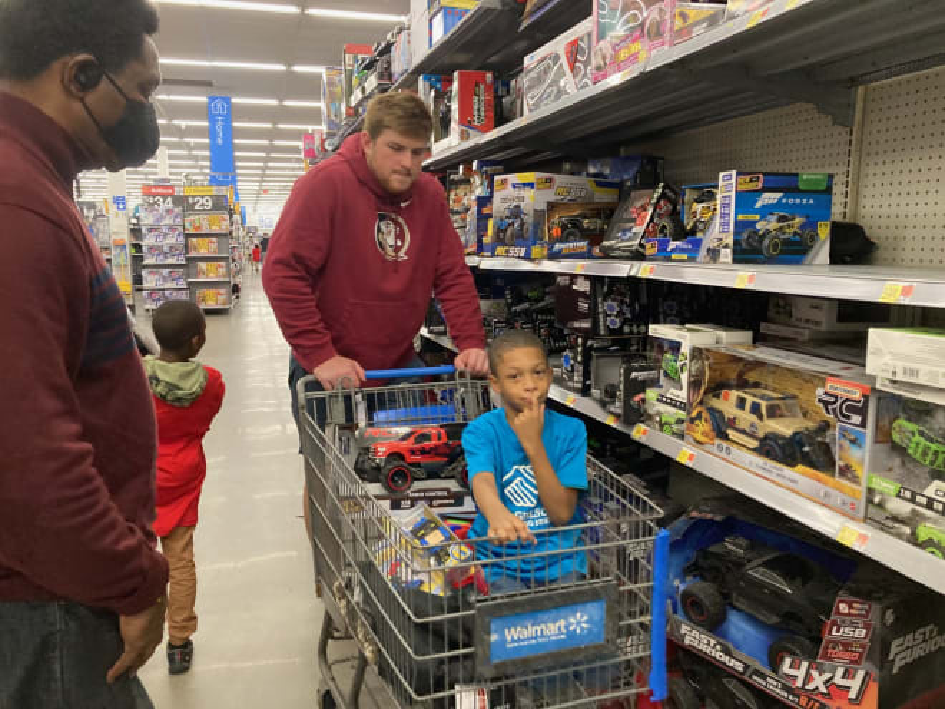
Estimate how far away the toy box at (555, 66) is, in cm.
277.7
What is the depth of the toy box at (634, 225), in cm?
254.5
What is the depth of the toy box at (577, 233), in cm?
301.4
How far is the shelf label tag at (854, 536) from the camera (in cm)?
150.6
